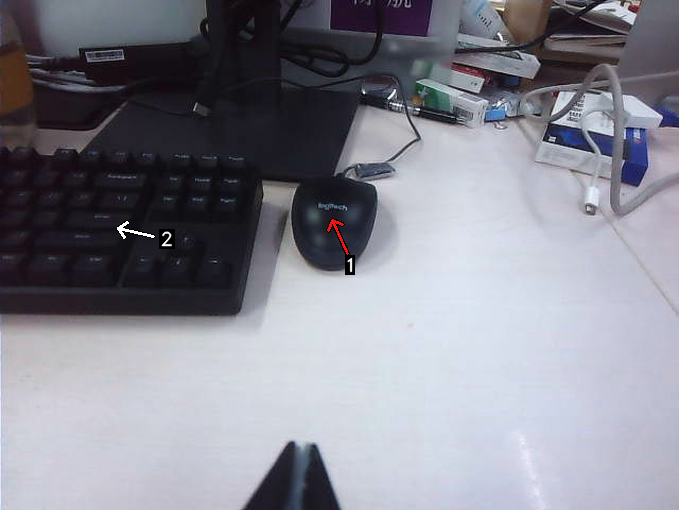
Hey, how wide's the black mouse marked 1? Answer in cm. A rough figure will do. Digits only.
6

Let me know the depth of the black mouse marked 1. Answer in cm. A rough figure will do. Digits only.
33

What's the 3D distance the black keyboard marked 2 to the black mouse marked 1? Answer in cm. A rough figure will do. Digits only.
13

